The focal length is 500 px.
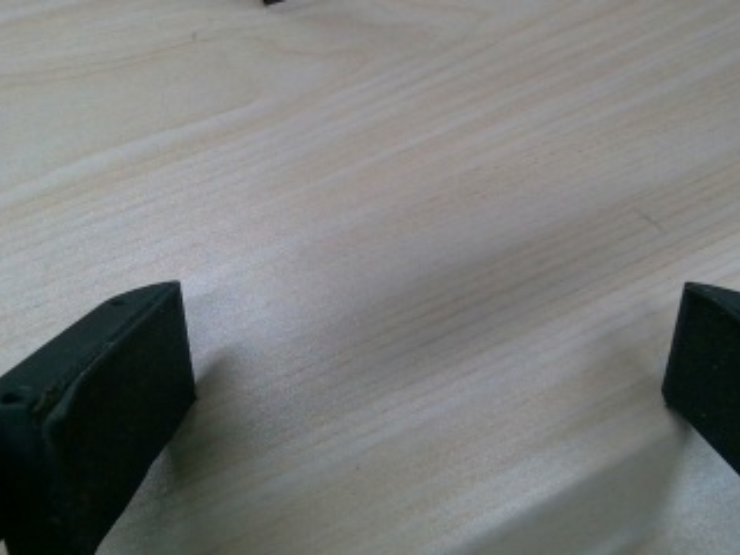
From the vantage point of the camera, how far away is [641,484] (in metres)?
0.09

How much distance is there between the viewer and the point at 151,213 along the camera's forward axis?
0.12 meters

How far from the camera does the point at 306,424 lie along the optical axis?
9.8cm

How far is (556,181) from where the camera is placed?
12.1cm

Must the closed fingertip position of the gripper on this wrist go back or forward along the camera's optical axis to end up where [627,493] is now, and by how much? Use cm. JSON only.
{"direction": "back", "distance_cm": 2.3}

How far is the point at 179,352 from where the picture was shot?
0.08 m

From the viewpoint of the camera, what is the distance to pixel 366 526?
0.09m

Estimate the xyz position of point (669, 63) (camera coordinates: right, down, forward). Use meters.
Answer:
(0.084, -0.060, 0.137)

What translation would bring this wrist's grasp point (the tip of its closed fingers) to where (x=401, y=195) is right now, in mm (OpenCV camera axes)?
(-5, -27, 7)

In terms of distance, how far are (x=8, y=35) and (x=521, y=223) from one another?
0.508 ft

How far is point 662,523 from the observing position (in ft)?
0.29

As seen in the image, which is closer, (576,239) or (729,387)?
(729,387)

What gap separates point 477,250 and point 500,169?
0.02 metres

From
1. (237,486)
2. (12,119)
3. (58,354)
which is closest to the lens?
(58,354)

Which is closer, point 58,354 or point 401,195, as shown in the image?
point 58,354

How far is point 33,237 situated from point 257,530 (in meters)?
0.08

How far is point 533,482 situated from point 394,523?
0.03 meters

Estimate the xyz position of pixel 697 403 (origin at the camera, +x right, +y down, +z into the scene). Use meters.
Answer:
(0.052, 0.020, 0.077)

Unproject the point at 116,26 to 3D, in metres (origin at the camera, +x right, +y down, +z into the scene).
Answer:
(-0.074, -0.074, 0.149)

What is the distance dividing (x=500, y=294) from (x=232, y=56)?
0.10m

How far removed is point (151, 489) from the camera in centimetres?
9.4

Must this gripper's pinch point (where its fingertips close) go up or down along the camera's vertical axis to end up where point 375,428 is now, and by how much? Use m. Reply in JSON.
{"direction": "down", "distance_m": 0.022}

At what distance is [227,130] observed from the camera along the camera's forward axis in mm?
130

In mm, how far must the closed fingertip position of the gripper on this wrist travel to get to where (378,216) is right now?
25

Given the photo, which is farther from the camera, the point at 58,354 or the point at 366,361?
the point at 366,361

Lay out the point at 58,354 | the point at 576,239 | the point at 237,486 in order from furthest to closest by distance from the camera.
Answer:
the point at 576,239 → the point at 237,486 → the point at 58,354
